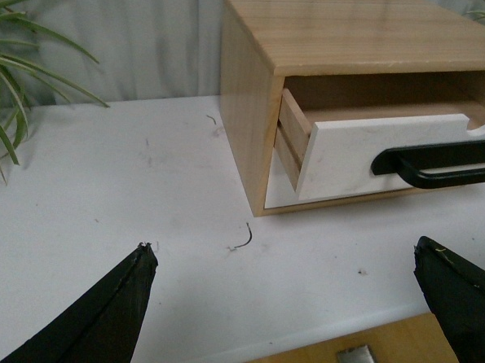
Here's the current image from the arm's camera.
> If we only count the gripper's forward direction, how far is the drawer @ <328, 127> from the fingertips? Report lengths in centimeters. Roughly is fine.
15
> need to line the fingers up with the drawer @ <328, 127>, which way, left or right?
right
